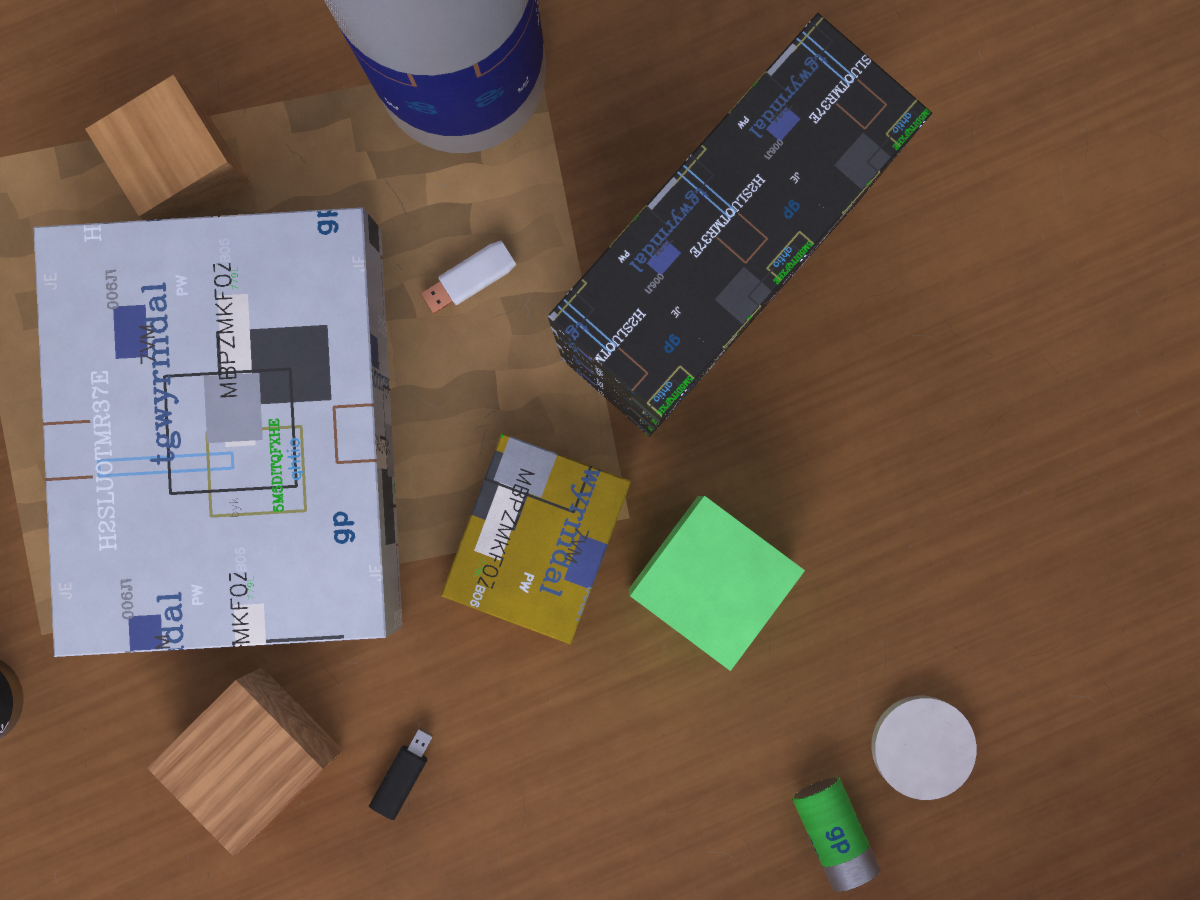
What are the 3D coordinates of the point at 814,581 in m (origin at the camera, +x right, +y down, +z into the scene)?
(0.109, 0.067, 0.837)

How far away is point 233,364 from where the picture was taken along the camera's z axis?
2.552 feet

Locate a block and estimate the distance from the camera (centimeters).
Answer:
(167, 153), 79.5 centimeters

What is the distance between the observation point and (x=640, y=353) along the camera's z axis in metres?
0.64

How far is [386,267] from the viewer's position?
2.766ft

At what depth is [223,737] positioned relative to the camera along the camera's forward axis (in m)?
0.78

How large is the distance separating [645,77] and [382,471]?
24.5 cm

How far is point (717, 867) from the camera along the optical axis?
833mm

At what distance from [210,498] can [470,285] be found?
169 mm

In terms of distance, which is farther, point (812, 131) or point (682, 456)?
point (682, 456)

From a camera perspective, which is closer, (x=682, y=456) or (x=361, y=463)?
(x=361, y=463)

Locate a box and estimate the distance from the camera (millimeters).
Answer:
(535,538), 811 millimeters

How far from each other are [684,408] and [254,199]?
0.24 m

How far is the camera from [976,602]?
2.744 ft

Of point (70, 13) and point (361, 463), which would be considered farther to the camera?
point (70, 13)

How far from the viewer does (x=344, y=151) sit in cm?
84.5

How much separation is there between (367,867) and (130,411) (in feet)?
0.85

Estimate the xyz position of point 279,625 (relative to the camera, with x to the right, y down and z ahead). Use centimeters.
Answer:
(-15.1, 8.3, 77.4)

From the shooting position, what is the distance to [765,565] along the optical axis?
778 millimetres
